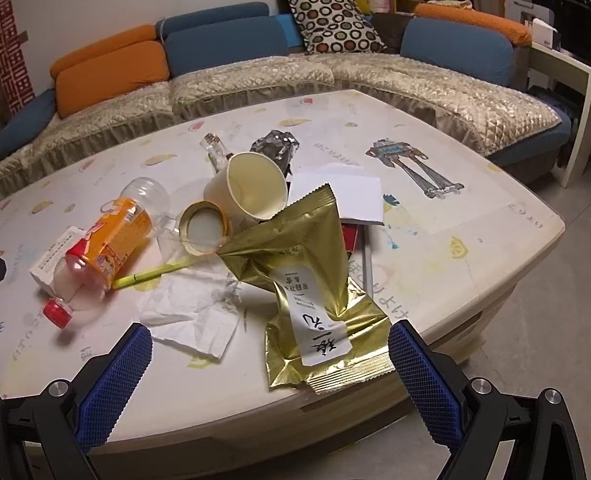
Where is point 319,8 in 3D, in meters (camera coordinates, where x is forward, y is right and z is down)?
(1.543, 0.200, -1.547)

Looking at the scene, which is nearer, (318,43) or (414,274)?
(414,274)

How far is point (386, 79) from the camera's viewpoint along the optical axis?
1.02 meters

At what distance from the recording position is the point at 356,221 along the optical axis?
0.30m

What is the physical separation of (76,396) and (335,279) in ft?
0.66

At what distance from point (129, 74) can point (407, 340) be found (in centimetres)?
192.2

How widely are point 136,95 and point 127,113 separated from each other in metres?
0.28

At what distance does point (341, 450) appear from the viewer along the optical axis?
506 millimetres

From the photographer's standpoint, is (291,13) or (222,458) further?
(291,13)

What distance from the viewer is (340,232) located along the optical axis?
22.8 centimetres

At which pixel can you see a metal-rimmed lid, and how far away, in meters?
[204, 226], 0.307 meters

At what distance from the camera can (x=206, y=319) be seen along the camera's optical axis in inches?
10.16

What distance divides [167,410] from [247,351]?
86mm

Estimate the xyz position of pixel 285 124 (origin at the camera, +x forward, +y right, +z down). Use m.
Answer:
(0.591, -0.017, -0.242)

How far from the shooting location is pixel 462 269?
0.29 m

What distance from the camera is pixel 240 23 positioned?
150.8cm

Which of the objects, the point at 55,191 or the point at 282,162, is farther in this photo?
the point at 55,191

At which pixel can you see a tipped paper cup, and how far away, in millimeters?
(249, 187), 293 millimeters

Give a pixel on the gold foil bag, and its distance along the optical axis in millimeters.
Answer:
(310,287), 232 millimeters

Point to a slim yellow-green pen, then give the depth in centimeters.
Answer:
(164, 269), 30.4 centimeters

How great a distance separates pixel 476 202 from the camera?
371 millimetres
